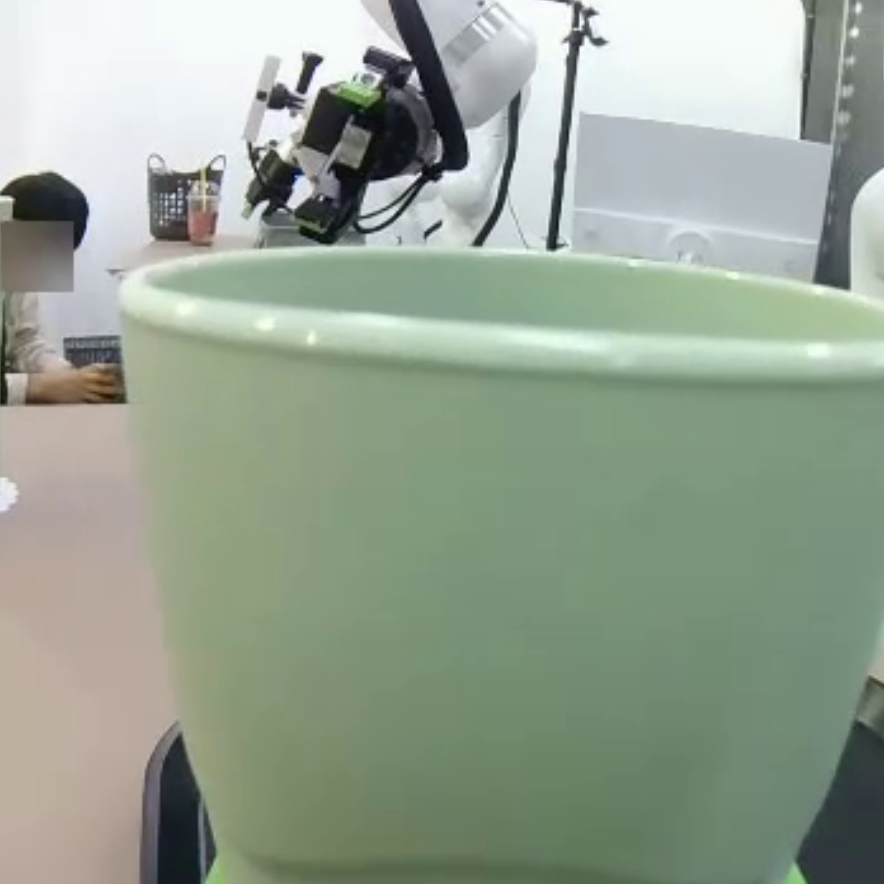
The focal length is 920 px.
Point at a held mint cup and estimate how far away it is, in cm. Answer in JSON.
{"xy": [524, 682], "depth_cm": 6.3}
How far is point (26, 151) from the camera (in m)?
2.474
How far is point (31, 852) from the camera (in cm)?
21.2
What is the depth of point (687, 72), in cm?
314.8
